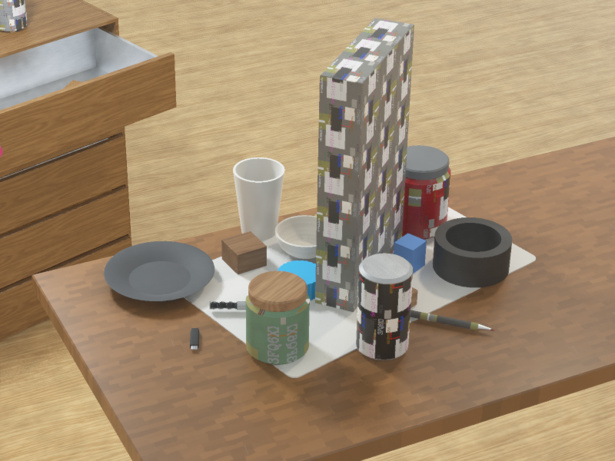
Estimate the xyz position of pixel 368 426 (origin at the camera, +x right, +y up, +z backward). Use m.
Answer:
(0.072, -0.230, -1.652)

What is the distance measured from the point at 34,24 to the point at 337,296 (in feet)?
4.10

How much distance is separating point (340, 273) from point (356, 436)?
264mm

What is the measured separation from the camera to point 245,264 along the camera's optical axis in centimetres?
192.1

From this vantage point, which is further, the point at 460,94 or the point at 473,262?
the point at 460,94

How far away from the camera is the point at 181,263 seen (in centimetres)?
193.4

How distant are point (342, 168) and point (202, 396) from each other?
0.33 meters

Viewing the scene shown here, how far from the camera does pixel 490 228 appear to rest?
1947mm

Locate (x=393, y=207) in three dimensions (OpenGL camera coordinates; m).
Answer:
(0.118, 0.031, -1.925)

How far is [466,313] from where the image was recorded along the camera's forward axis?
185.4 centimetres

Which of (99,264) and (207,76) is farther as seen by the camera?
(207,76)

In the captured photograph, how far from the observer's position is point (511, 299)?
74.16 inches

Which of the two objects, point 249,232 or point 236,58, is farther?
point 236,58

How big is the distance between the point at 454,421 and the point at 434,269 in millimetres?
308

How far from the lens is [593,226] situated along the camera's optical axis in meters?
2.05

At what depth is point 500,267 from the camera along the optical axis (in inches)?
74.86

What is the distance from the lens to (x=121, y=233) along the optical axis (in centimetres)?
309.8
